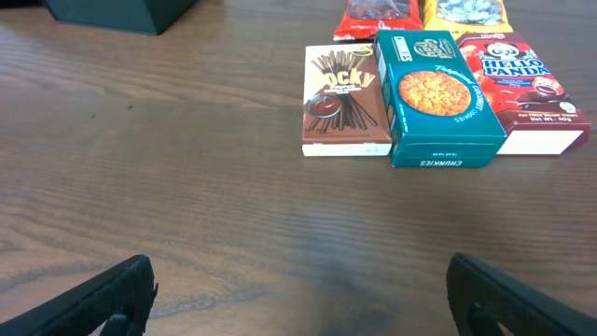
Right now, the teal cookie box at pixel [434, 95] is 21.4 centimeters from the gripper tips.
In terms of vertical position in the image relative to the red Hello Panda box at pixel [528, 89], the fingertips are further down.
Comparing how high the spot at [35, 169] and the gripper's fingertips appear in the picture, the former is higher.
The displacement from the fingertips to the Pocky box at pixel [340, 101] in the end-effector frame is 4.0 centimeters right, 1.0 centimeters up and 20.6 centimeters forward.
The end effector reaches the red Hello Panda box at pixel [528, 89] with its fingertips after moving 20.1 centimeters right, 2.4 centimeters up and 19.5 centimeters forward.
